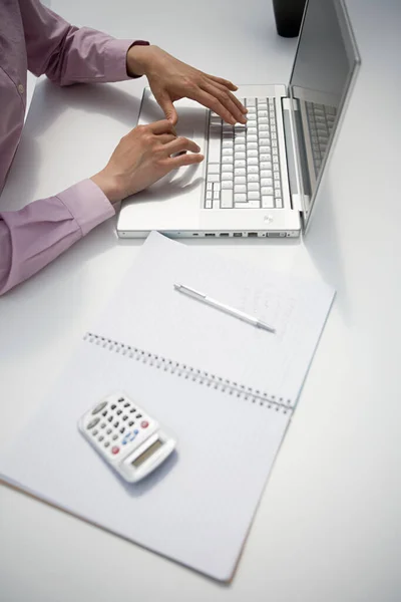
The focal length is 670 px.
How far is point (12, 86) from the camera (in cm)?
99.1
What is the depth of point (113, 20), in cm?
128.7
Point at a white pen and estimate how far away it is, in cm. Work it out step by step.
Location: (224, 307)
Edge pixels: (174, 285), (275, 331)
Size in the image = √((275 − 174)² + (331 − 285)²) = 111 px
Physical size ≈ 14.0 cm
Distance from the camera = focal length × physical size ÷ size in the image = 670 × 14.0 ÷ 111 = 84.5 cm
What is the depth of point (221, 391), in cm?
77.8
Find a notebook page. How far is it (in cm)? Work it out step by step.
Location: (213, 327)
Edge pixels: (118, 289), (315, 343)
Size in the image = √((315 − 118)² + (343 − 289)²) = 204 px
Physical size ≈ 25.4 cm
Distance from the camera = focal length × physical size ÷ size in the image = 670 × 25.4 ÷ 204 = 83.4 cm
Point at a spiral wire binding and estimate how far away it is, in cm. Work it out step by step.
Location: (191, 374)
Edge pixels: (85, 336), (292, 408)
Size in the image = √((292 − 85)² + (408 − 336)²) = 219 px
Physical size ≈ 25.7 cm
Distance from the camera = focal length × physical size ÷ size in the image = 670 × 25.7 ÷ 219 = 78.6 cm
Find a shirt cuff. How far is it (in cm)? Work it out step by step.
Location: (87, 205)
Edge pixels: (68, 188), (103, 221)
Size in the image = √((103 − 68)² + (221 − 188)²) = 48 px
Physical size ≈ 6.6 cm
Distance from the camera = focal length × physical size ÷ size in the image = 670 × 6.6 ÷ 48 = 92.1 cm
